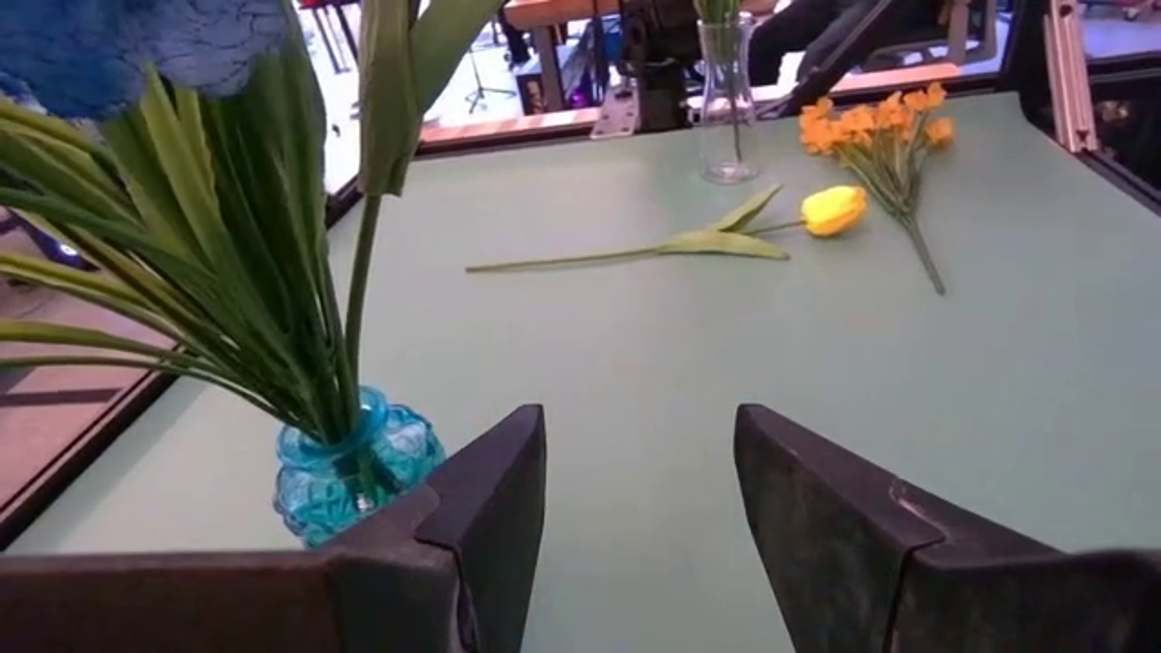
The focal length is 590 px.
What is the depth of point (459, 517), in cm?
6.5
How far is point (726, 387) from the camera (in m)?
0.352
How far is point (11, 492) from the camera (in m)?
0.360
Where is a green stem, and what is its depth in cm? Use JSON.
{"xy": [646, 251], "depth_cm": 48.7}
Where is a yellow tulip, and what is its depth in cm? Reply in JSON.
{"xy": [837, 205], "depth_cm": 44.7}
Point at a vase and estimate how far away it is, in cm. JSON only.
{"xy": [340, 479], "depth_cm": 18.7}
